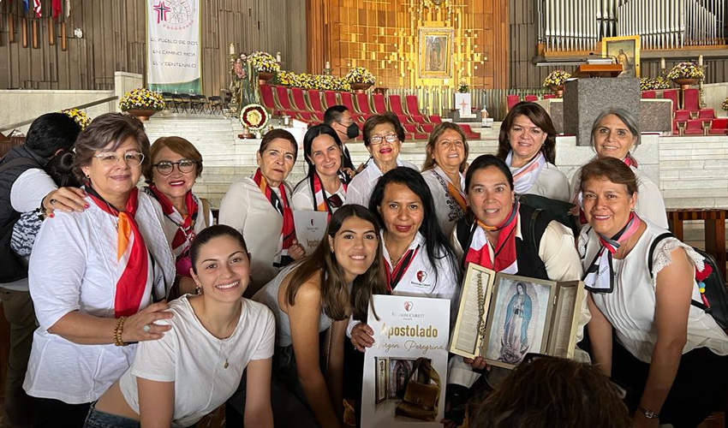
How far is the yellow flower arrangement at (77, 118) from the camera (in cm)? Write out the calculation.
Edges: (62, 110), (84, 129)
Actual size ≈ 32.4 cm
Size in pixels = √((84 − 62)² + (129 − 110)²) = 29 px
Focal length ≈ 680 px
Depth = focal length × actual size ÷ size in pixels = 680 × 32.4 ÷ 29 = 759.7 cm
